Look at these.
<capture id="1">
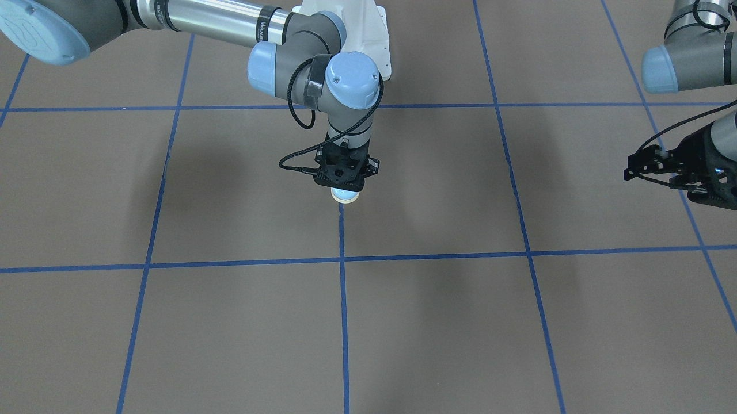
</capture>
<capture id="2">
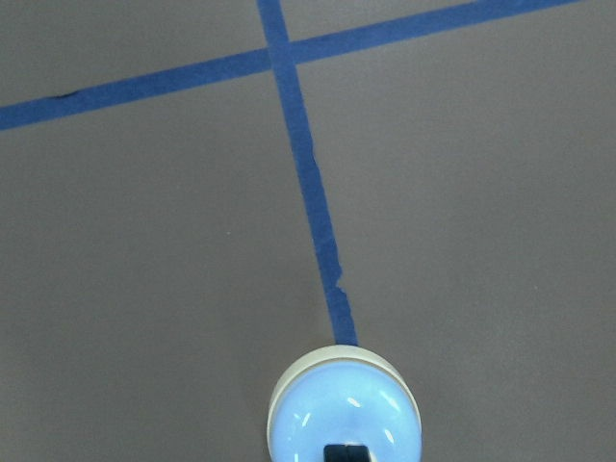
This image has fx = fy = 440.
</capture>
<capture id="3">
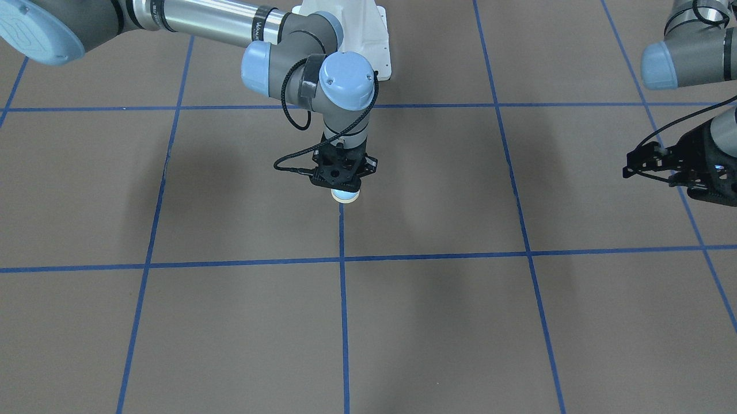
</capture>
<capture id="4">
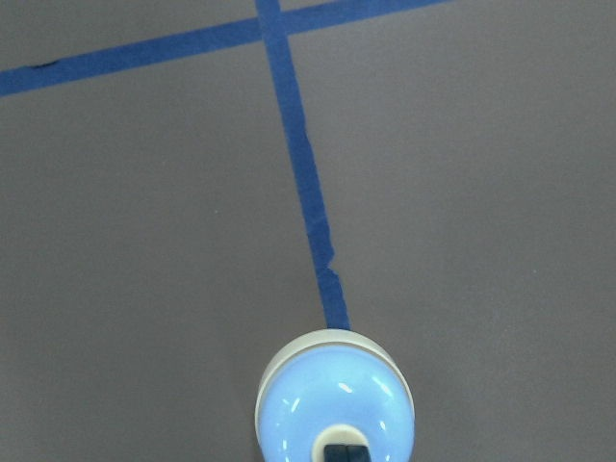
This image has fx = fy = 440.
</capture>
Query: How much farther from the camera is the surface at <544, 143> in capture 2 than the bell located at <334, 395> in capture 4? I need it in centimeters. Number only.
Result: 3.6
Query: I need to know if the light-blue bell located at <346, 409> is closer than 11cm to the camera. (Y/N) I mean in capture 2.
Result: N
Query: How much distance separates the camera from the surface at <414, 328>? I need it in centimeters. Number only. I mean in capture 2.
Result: 20.0
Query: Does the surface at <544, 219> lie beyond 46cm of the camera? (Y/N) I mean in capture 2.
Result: N
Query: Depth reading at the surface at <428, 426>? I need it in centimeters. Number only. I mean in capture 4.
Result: 19.9
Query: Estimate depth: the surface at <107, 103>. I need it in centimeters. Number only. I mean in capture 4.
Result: 18.4
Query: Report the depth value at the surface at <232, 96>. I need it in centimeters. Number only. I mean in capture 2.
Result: 19.4
